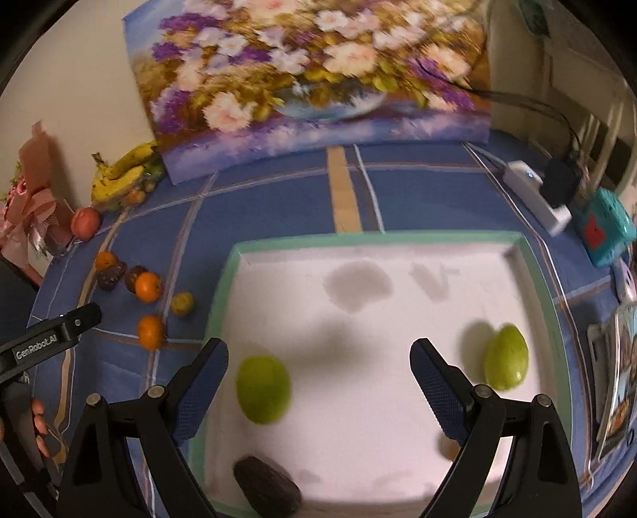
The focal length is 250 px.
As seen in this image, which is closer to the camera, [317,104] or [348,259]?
[348,259]

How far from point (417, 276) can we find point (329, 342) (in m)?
0.097

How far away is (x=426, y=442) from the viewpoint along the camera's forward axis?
0.132 m

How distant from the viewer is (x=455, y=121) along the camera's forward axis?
0.980 feet

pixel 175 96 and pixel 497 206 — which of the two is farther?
pixel 175 96

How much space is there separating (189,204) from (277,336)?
0.863ft

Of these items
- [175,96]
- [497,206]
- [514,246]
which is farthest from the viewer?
[175,96]

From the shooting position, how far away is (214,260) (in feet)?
0.837

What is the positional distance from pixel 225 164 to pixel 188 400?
394mm

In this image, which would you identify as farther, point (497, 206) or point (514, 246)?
point (497, 206)

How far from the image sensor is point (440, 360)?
0.272 ft

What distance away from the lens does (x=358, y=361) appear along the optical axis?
6.94 inches

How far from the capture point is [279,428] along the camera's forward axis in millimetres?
155

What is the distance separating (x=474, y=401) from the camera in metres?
0.061

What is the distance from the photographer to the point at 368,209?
0.253m

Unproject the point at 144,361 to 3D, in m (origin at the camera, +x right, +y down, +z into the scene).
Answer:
(-0.185, 0.094, 0.201)

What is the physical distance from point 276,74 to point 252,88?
0.043 metres

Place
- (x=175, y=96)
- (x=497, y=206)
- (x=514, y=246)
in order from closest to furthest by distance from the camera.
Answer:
(x=514, y=246), (x=497, y=206), (x=175, y=96)

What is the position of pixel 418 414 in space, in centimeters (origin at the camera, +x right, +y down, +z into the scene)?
(7.3, 10.2, 14.5)

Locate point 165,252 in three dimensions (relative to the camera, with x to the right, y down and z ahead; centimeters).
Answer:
(-20.3, -2.8, 28.0)

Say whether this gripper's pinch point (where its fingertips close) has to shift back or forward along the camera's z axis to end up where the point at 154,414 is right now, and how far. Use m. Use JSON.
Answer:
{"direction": "back", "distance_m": 0.076}

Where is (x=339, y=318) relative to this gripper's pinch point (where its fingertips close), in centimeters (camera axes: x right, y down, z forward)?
(1.7, 0.0, 6.9)

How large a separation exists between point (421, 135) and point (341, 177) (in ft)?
0.570

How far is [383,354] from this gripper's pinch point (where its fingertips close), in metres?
0.073

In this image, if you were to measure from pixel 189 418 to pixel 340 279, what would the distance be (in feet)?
0.565

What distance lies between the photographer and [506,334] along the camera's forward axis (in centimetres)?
13.5

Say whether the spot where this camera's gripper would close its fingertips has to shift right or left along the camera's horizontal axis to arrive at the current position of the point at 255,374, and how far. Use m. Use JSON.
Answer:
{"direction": "left", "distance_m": 0.042}
